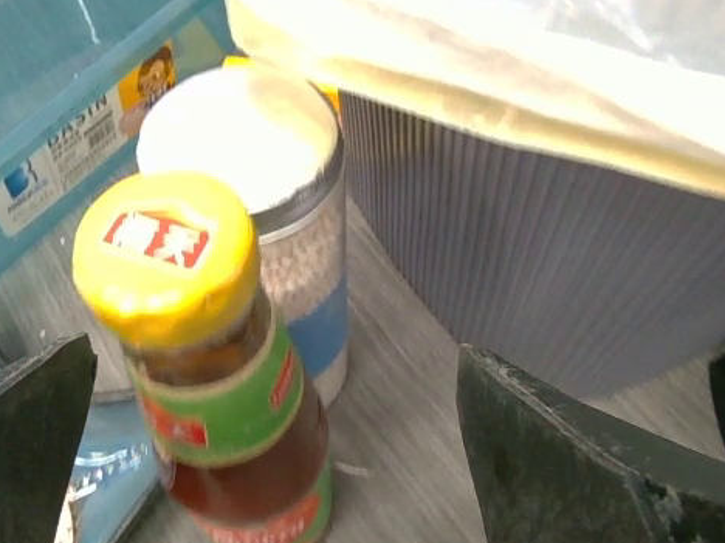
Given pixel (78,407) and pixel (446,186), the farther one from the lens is pixel (446,186).
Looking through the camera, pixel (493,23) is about 0.132 m away.
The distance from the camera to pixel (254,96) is 0.189 m.
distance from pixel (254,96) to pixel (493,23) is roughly 0.079 m
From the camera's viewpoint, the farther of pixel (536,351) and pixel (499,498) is pixel (536,351).
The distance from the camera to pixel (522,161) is 0.193 m.
